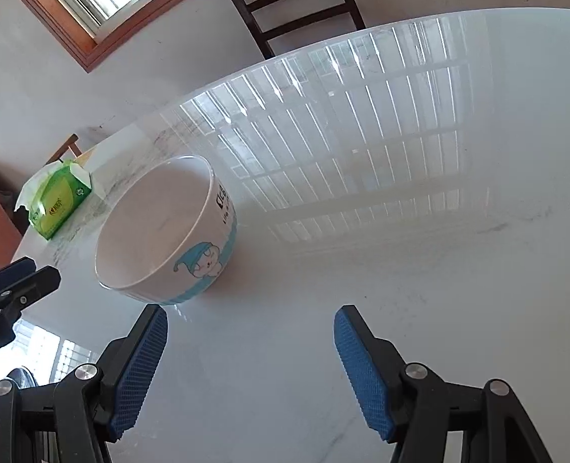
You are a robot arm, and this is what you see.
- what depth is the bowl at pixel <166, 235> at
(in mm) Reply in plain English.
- Close to 250 millimeters.
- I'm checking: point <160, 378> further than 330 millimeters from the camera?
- no
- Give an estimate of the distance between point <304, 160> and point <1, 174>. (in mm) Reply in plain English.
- The distance is about 2497 millimeters.
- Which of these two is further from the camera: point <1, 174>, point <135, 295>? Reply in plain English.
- It's point <1, 174>.
